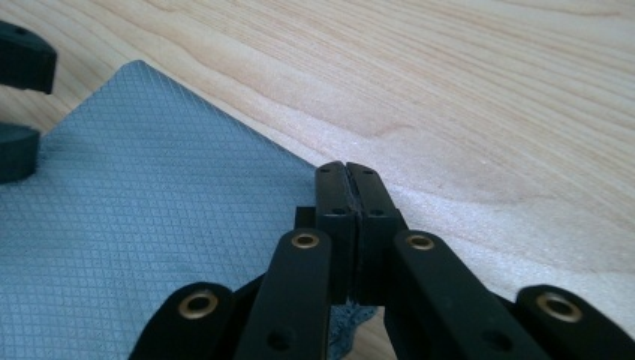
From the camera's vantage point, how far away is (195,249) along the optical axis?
9.6cm

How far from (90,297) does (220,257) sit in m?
0.04

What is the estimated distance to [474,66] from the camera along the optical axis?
0.14 meters

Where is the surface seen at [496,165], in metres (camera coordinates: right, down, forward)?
(0.065, -0.005, 0.117)

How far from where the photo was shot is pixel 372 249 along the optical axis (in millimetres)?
75

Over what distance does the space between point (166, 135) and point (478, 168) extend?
0.366ft

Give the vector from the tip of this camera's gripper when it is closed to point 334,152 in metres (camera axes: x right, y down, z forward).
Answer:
(-0.002, -0.017, 0.013)

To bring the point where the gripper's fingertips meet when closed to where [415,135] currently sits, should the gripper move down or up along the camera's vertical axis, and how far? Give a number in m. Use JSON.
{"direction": "up", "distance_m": 0.023}

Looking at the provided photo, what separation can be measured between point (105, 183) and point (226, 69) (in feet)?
0.23

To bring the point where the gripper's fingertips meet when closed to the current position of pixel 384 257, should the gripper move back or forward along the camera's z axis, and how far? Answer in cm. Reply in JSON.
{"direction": "back", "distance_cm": 3.8}

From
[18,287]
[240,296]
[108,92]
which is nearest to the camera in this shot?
[240,296]

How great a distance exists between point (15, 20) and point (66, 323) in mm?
180

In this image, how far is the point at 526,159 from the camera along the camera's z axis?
0.383 feet

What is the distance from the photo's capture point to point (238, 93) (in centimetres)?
14.2

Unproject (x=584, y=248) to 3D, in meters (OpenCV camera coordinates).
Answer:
(0.085, 0.022, 0.103)

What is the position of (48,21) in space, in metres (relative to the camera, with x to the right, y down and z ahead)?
(-0.144, -0.085, 0.174)

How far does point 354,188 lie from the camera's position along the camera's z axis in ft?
0.29

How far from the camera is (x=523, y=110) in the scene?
125 mm

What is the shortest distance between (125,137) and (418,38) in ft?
0.41

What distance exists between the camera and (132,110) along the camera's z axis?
0.388ft

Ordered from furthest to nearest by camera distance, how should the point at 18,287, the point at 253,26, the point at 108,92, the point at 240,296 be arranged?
the point at 253,26 → the point at 108,92 → the point at 18,287 → the point at 240,296

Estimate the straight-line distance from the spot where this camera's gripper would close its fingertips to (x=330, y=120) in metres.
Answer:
0.04

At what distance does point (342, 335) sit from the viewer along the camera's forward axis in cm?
8.7

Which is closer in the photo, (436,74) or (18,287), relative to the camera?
(18,287)

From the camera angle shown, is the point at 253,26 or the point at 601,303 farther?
the point at 253,26

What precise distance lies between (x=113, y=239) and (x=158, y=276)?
0.02 meters
